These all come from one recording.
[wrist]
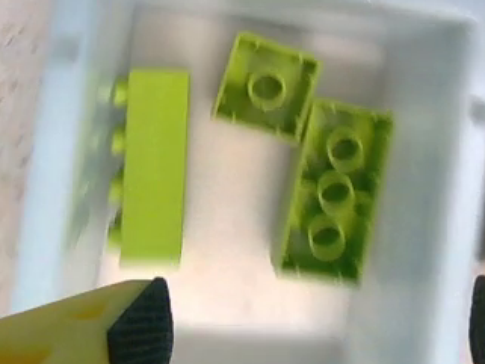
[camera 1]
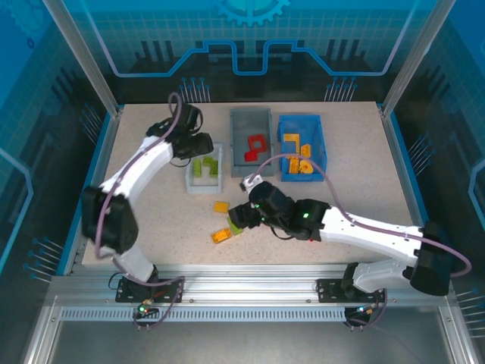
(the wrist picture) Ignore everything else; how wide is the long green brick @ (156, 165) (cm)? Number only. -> 2.0
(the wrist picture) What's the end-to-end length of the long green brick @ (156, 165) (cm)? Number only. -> 6.4
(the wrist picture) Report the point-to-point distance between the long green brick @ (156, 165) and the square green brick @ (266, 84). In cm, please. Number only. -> 4.7
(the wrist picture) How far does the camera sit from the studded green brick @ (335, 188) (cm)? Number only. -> 21.5
